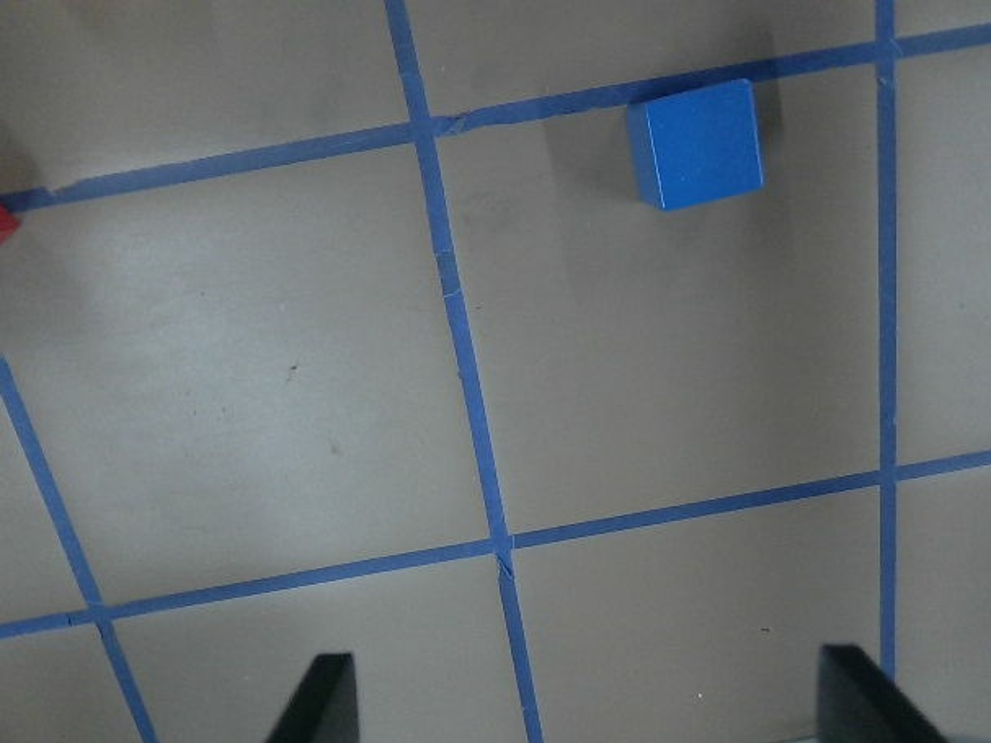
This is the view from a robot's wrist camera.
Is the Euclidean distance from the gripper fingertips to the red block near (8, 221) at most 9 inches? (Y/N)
N
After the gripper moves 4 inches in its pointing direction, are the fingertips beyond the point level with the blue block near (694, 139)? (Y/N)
N
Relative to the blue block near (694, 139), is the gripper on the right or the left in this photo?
Left
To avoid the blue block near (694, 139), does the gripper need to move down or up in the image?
Down
